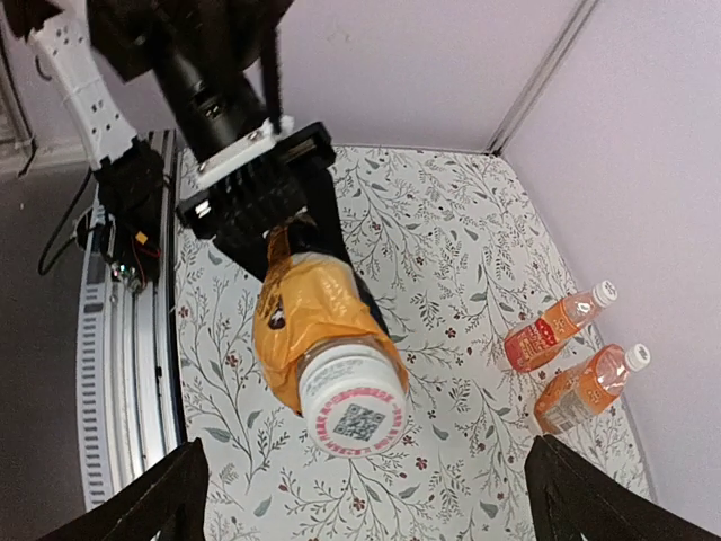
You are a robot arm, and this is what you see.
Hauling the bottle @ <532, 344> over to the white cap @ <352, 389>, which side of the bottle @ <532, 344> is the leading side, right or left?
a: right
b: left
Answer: b
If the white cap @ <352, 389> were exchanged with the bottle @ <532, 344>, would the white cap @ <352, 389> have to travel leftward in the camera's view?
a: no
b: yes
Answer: a
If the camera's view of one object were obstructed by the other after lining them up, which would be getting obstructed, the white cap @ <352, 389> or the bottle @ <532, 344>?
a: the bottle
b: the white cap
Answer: a
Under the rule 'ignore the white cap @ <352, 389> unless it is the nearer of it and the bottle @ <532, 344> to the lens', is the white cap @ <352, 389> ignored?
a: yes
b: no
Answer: b
